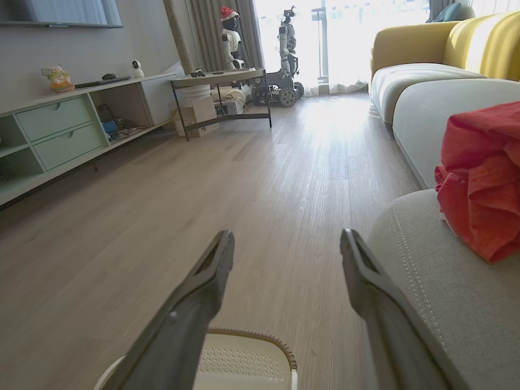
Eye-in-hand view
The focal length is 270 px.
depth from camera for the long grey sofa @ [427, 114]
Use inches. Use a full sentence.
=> From the viewpoint of this photo, the long grey sofa @ [427, 114] is 40.2 in away.
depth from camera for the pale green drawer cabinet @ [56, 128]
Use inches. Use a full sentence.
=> From the viewpoint of this photo, the pale green drawer cabinet @ [56, 128] is 55.4 in away.
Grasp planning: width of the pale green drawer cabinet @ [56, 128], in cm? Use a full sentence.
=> The pale green drawer cabinet @ [56, 128] has a width of 14.2 cm.
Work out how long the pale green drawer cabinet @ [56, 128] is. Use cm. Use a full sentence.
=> Judging from the image, the pale green drawer cabinet @ [56, 128] is about 34.3 cm long.
